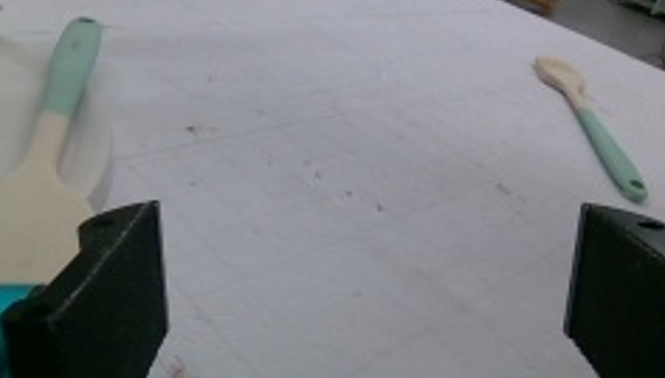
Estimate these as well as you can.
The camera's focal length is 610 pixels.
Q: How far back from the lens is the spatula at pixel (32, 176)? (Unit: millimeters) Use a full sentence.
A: The distance between the lens and the spatula at pixel (32, 176) is 182 mm.
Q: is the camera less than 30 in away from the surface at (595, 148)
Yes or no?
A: yes
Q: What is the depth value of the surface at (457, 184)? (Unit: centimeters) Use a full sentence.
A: The range from the camera to the surface at (457, 184) is 28.5 cm.
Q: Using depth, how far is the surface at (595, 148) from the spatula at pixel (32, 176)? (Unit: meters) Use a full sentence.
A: The distance separating the surface at (595, 148) and the spatula at pixel (32, 176) is roughly 0.304 m.
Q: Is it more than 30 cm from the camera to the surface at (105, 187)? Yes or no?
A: no
